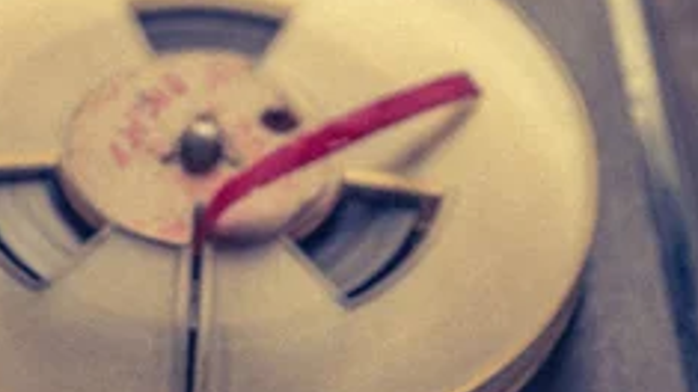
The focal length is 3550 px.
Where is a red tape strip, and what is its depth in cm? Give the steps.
Pixel: (334, 141)
Edges: (197, 218), (467, 75)
Apparent size = √((467 - 197)² + (218 - 75)²) = 306 px
Real size ≈ 5.7 cm
Distance = focal length · real size / apparent size = 3550 · 5.7 / 306 = 66.1 cm
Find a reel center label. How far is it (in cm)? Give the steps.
Pixel: (188, 149)
Edges: (66, 138), (334, 179)
Apparent size = √((334 - 66)² + (179 - 138)²) = 271 px
Real size ≈ 5.1 cm
Distance = focal length · real size / apparent size = 3550 · 5.1 / 271 = 66.8 cm
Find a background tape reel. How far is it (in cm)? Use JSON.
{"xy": [123, 295], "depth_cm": 65.0}
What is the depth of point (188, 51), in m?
0.689
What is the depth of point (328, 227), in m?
0.667
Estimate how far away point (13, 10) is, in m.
0.691
